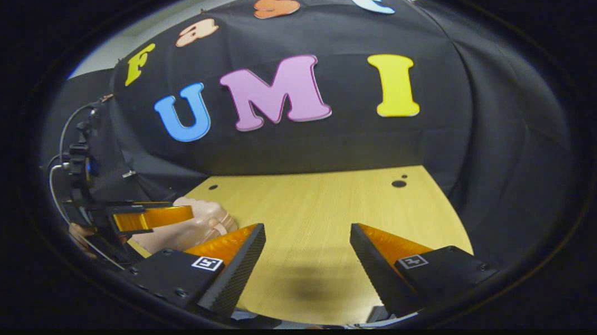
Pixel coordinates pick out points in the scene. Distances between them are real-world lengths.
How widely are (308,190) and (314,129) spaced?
261mm

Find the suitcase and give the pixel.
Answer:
(196, 226)

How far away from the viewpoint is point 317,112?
574 mm

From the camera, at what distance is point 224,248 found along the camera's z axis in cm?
9.5

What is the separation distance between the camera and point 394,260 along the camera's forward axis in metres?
0.074

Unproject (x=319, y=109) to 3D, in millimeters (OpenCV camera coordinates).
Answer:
(72, -234, 566)

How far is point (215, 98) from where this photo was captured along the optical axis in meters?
0.591

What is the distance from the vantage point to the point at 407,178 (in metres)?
0.550

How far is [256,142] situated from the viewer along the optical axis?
698mm

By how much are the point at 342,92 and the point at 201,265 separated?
0.606 m

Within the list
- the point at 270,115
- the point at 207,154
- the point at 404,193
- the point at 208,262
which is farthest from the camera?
the point at 207,154

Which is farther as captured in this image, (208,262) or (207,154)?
(207,154)

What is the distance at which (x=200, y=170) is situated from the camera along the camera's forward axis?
791mm

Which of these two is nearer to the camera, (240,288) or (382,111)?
(240,288)

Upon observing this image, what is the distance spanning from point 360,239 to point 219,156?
806 mm

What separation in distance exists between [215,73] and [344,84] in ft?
1.705

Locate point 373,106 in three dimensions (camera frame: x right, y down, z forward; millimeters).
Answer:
(262, -247, 517)

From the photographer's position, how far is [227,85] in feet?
1.806
